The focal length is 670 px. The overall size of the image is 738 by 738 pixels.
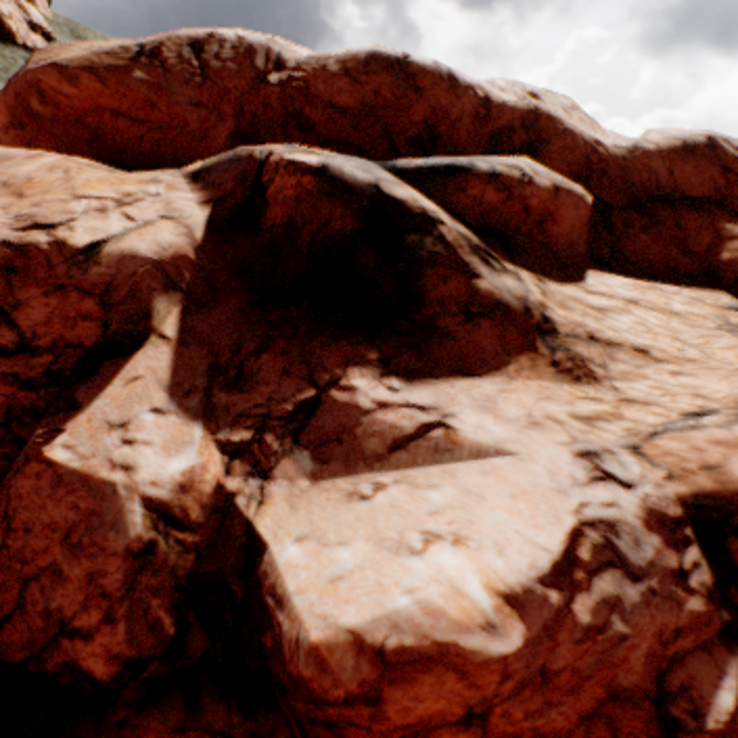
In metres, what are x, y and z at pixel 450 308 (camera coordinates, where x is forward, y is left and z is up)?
(16.83, -1.94, 1.54)

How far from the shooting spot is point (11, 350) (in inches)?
565

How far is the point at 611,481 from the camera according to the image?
1268cm

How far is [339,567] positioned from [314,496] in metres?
2.36

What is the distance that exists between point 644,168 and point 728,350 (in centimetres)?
996

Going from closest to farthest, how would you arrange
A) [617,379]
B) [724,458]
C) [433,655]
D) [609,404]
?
[433,655] → [724,458] → [609,404] → [617,379]

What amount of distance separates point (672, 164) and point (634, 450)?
16258 millimetres

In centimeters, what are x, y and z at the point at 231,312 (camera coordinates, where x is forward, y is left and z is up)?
(1620, 346, 141)

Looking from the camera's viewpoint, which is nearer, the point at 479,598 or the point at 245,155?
the point at 479,598

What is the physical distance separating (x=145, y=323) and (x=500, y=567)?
9039mm

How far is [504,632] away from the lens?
9.66 meters

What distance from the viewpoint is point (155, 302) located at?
48.5 ft

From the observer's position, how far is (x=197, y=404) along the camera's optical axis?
13744 mm

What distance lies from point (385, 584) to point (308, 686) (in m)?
1.80

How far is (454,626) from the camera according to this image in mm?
9694

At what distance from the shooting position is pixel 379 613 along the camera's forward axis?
990 centimetres

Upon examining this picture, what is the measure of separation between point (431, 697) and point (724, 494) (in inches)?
255

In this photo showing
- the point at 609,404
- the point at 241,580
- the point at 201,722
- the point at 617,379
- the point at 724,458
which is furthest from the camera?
the point at 617,379

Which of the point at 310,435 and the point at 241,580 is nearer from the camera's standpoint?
the point at 241,580

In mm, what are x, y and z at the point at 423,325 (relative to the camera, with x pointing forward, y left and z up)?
(16531, -1253, 1105)

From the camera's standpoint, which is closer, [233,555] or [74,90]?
[233,555]

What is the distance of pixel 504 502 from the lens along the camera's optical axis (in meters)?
12.0

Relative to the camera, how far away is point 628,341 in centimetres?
1710
